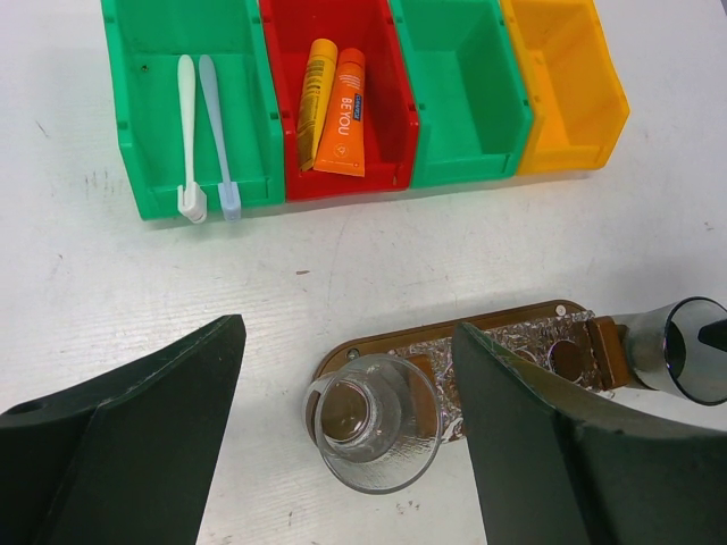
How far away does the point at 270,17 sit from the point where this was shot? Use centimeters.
Approximately 37.4 centimeters.
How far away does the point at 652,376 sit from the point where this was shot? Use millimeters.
Approximately 339 millimeters.
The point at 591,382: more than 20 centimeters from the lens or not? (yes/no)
Yes.
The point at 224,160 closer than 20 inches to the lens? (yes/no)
Yes.
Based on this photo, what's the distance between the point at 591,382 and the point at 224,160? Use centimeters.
Approximately 35.4 centimeters.
